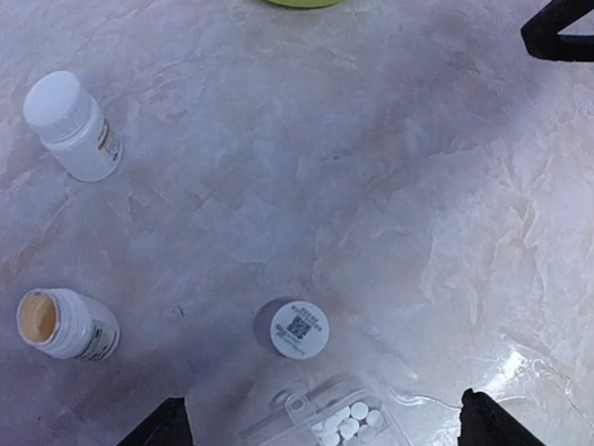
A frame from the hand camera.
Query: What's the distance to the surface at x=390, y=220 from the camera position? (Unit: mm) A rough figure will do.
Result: 196 mm.
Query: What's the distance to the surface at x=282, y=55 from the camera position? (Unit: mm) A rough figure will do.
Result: 226 mm.
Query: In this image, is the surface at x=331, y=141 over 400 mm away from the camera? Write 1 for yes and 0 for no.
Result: 0
